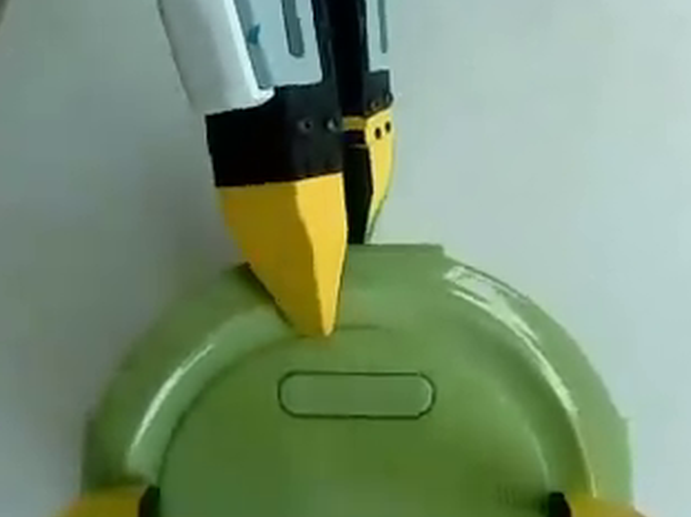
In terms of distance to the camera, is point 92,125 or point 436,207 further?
point 92,125

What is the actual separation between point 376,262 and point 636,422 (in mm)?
156

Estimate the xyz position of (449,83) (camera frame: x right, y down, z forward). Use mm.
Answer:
(63, -110, 273)

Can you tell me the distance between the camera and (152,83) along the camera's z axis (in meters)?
0.286

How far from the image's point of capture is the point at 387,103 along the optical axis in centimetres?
14.9

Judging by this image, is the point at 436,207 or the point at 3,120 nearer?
the point at 436,207

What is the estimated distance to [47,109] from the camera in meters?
0.286

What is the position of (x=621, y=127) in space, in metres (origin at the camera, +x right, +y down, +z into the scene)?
(0.175, -0.087, 0.257)

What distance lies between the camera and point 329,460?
115 mm

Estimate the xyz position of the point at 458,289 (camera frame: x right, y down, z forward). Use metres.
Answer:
(0.031, 0.009, 0.128)

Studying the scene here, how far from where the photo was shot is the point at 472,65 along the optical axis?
28.1 cm

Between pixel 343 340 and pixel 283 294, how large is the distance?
0.075 ft

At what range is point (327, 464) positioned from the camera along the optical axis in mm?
115

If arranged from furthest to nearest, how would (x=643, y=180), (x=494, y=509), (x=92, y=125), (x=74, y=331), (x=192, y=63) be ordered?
(x=92, y=125) → (x=643, y=180) → (x=74, y=331) → (x=494, y=509) → (x=192, y=63)

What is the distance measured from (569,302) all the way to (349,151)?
0.447ft

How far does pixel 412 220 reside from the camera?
23.2cm

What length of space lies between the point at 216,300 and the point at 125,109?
21.4 cm

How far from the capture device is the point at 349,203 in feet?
0.498

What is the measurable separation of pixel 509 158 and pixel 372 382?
17.4cm

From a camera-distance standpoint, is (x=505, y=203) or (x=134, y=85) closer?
(x=505, y=203)

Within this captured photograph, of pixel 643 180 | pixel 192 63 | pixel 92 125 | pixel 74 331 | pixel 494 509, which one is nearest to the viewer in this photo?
pixel 192 63

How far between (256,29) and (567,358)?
11.3cm

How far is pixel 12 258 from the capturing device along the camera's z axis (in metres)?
0.233
